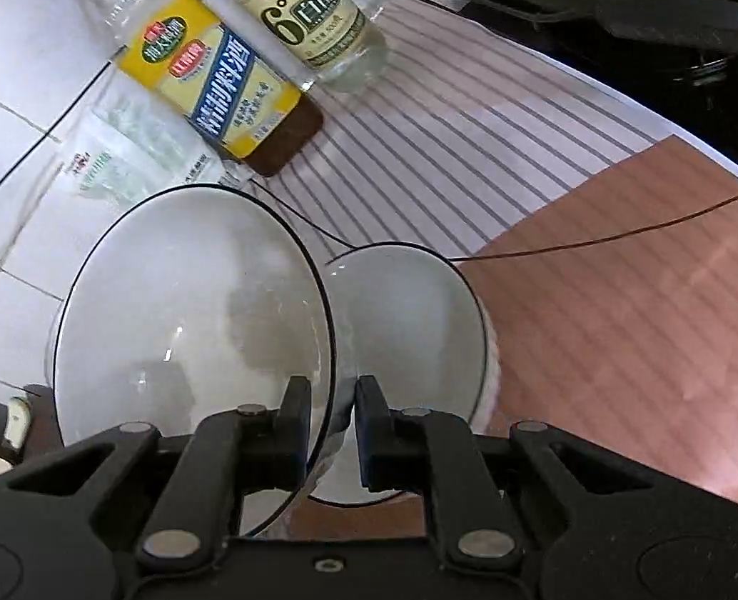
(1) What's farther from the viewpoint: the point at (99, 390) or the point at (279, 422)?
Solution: The point at (99, 390)
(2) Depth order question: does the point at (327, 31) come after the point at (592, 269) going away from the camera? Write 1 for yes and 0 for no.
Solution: 1
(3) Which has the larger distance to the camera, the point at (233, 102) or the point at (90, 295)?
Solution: The point at (233, 102)
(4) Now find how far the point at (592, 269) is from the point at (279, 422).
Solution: 204 millimetres
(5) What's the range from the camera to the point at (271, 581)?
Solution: 53 millimetres
